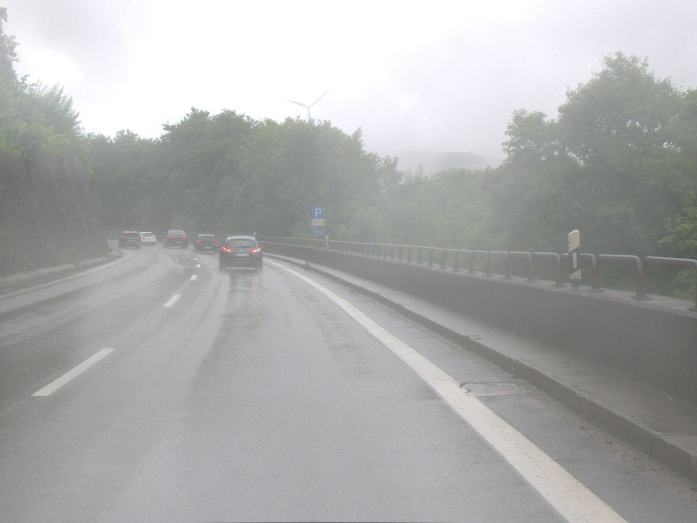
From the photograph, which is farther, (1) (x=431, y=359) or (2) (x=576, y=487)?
(1) (x=431, y=359)

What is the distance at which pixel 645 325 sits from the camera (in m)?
13.7

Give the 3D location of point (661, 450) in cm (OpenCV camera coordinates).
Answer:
(209, 126, 1005)

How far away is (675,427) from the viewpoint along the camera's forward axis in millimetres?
10598

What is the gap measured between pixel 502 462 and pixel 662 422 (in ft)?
4.58

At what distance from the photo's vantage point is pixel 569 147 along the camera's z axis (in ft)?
208

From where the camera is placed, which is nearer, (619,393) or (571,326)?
(619,393)

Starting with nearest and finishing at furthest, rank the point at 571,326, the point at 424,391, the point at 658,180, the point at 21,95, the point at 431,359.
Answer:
the point at 424,391, the point at 571,326, the point at 431,359, the point at 658,180, the point at 21,95

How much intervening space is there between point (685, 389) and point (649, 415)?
4.23 ft

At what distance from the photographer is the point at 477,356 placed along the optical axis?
1883 cm

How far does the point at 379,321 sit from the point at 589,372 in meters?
12.0

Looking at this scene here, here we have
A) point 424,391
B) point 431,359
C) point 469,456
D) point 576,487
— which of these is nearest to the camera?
point 576,487

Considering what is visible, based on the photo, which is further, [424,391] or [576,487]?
[424,391]

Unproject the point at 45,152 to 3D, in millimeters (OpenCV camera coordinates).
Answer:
(-11924, -4281, 58600)

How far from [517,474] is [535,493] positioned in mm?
793

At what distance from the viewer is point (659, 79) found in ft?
209

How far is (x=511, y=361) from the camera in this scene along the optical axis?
16810 mm

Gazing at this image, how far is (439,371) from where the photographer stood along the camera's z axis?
55.1 feet

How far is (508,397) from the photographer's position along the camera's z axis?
14.0 m

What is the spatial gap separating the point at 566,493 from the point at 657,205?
5443cm

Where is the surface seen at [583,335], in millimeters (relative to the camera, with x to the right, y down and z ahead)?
(2604, 815, 16583)

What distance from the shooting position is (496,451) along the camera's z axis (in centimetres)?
1058

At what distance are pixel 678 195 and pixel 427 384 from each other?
4574cm
